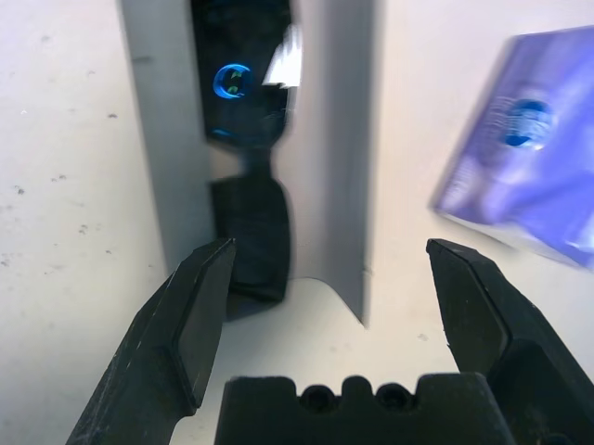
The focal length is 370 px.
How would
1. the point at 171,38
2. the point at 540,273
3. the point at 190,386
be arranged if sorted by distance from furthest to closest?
1. the point at 540,273
2. the point at 171,38
3. the point at 190,386

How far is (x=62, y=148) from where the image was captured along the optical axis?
0.14 meters

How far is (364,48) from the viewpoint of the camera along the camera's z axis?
0.14 meters

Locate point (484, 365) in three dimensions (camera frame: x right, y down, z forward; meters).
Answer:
(0.044, 0.034, 0.084)

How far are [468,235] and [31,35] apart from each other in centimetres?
27.0

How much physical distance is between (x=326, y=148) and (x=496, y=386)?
130 millimetres

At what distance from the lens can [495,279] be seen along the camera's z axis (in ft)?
0.30

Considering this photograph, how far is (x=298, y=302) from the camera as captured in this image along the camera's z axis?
0.22 metres

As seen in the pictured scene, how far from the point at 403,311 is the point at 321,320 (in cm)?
6.9

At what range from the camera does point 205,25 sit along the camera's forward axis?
0.13 metres

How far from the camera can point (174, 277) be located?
96 mm

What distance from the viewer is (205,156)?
0.14 m

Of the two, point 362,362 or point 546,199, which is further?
point 362,362

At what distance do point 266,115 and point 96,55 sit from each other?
0.221ft

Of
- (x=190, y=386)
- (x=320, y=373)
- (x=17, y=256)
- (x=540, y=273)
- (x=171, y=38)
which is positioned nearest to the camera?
(x=190, y=386)

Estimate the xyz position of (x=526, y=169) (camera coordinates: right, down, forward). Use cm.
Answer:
(12.5, -2.8, 19.5)

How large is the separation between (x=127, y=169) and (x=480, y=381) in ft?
0.48

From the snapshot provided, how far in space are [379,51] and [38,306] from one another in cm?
20.1

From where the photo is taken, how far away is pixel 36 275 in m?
0.15

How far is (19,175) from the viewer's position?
13.9 cm

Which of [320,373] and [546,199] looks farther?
[320,373]

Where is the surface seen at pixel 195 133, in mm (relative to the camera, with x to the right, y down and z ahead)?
(-36, -33, 137)

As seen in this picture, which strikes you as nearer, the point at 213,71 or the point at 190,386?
the point at 190,386
